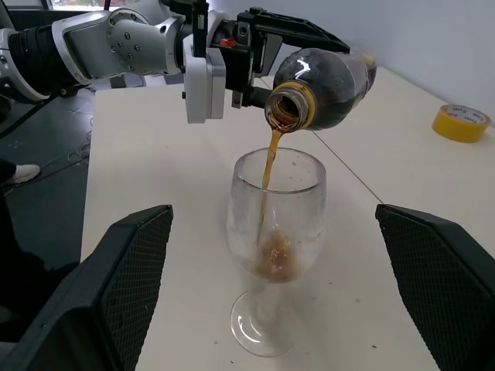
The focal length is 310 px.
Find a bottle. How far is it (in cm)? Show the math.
Location: (320, 84)
Edges: (315, 129), (325, 51)
Size in the image = √((325 − 315)² + (129 − 51)²) = 79 px
Real size ≈ 5.1 cm
Depth = focal length × real size / size in the image = 310 × 5.1 / 79 = 20.0 cm
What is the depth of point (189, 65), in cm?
19.9
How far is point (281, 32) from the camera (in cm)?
23.6
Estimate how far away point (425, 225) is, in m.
0.077
